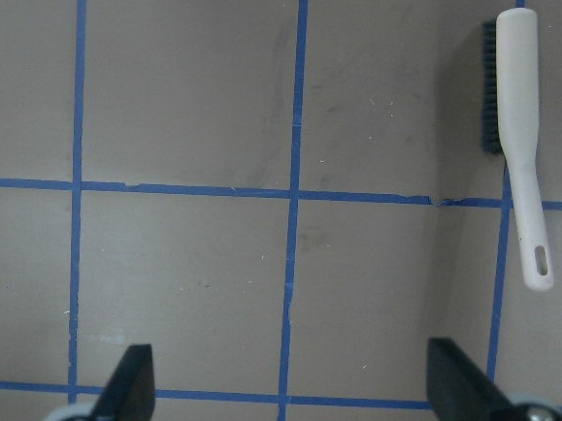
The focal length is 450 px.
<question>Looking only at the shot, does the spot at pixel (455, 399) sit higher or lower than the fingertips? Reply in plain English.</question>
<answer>The spot at pixel (455, 399) is lower in the shot.</answer>
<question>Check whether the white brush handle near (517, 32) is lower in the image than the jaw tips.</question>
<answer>No.</answer>
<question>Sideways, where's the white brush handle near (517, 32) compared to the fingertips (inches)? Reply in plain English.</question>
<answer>It comes to 9.7 in right.</answer>
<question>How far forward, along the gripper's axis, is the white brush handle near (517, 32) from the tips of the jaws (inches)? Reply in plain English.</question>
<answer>Something like 12.0 in.</answer>
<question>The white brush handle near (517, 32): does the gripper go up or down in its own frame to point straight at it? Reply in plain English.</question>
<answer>It's up.</answer>
